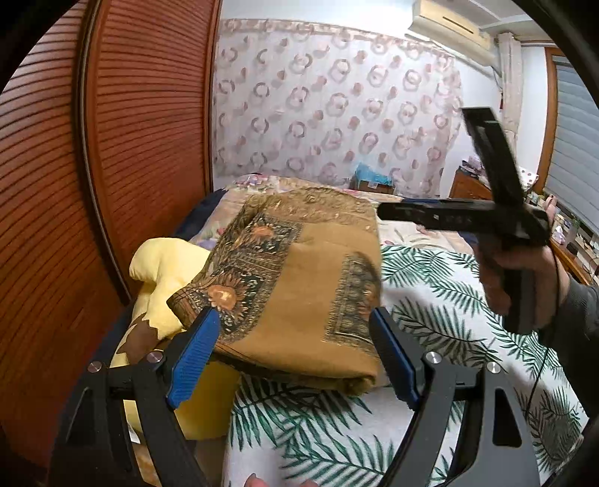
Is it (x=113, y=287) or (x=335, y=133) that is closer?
(x=113, y=287)

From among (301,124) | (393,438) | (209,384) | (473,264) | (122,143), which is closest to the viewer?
(393,438)

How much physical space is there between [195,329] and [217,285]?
0.353 ft

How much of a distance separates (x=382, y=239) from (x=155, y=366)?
930 mm

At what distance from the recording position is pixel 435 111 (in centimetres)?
148.3

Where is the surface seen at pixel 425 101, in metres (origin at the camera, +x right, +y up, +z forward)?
(1.147, 1.312, 1.455)

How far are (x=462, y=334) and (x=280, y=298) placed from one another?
0.748ft

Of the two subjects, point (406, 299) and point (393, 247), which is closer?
point (406, 299)

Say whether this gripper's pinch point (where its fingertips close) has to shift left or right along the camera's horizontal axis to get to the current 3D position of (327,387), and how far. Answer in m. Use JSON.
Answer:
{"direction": "right", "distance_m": 0.026}

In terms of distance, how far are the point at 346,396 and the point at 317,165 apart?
196.4 centimetres

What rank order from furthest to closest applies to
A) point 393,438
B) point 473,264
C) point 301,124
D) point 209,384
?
point 301,124
point 473,264
point 209,384
point 393,438

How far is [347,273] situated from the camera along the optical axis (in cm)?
20.7

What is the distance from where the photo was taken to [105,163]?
1.352ft

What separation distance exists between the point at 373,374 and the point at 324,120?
196.3 cm

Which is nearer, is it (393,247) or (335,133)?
(393,247)

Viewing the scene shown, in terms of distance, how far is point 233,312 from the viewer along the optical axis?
0.175m

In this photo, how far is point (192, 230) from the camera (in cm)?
72.0

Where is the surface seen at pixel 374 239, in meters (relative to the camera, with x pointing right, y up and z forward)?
(0.097, 0.015, 0.266)

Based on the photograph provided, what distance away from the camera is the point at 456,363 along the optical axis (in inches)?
7.29

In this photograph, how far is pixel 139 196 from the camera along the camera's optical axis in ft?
1.943

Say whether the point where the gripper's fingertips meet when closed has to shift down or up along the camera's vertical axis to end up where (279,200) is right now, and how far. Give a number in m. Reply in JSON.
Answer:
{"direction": "up", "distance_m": 0.102}

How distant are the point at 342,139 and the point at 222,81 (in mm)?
1173

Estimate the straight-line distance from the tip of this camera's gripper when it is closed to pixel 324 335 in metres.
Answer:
0.045

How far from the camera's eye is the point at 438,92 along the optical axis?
1.377m

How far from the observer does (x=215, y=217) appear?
80.0 centimetres

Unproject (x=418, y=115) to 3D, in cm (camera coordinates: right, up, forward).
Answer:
(108.5, 118.5, 154.7)

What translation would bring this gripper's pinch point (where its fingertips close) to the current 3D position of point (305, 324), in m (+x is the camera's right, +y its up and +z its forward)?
(0.009, -0.020, 0.039)
